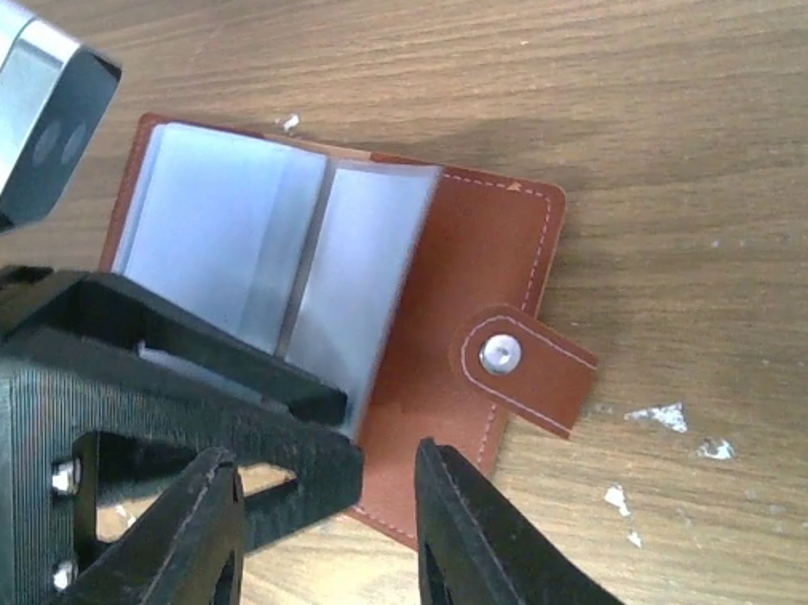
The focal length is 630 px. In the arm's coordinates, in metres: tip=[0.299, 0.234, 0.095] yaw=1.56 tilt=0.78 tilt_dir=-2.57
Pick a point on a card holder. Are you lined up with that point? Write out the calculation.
Card holder: at (468, 361)
Spot straight below the gripper: (479, 436)
Error right in the picture ~ 0.005 m
Error up in the picture ~ 0.019 m
Picture right, in the arm's axes = (cos(yaw), sin(yaw)) = (cos(1.56), sin(1.56)) = (0.011, 1.000)
Picture up, in the arm's axes = (-sin(yaw), cos(yaw)) = (-1.000, 0.011)
Move = error right * picture right + error up * picture up = 0.005 * (0.011, 1.000) + 0.019 * (-1.000, 0.011) = (-0.019, 0.005) m
New position = tip + move = (0.299, 0.234) + (-0.019, 0.005) = (0.280, 0.239) m
Distance to move = sqrt((-0.019)**2 + 0.005**2) = 0.01965 m
Lined up (within 0.02 m)? 0.01965 < 0.02, so yes
